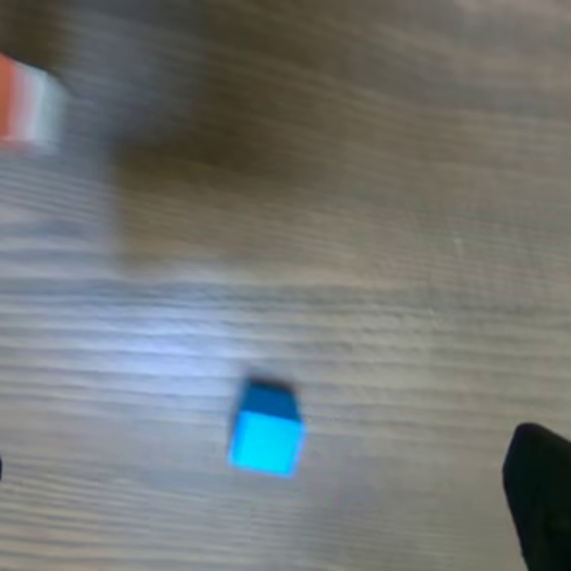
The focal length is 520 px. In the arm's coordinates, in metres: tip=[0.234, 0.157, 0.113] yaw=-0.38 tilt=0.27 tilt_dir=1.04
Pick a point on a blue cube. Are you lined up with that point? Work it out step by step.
Blue cube: at (267, 444)
Spot straight below the gripper: (240, 295)
Error right in the picture ≈ 0.012 m
Error up in the picture ≈ -0.058 m
Picture right, in the arm's axes = (cos(yaw), sin(yaw)) = (cos(-0.38), sin(-0.38)) = (0.929, -0.371)
Picture up, in the arm's axes = (-sin(yaw), cos(yaw)) = (0.371, 0.929)
Move = error right × picture right + error up × picture up = 0.012 × (0.929, -0.371) + (-0.058) × (0.371, 0.929) = (-0.010, -0.058) m
Target = tip + move = (0.234, 0.157) + (-0.010, -0.058) = (0.224, 0.099) m
Distance to move = √((-0.010)² + (-0.058)²) = 0.059 m
Lined up (within 0.02 m)? 0.059 ≥ 0.02, so no
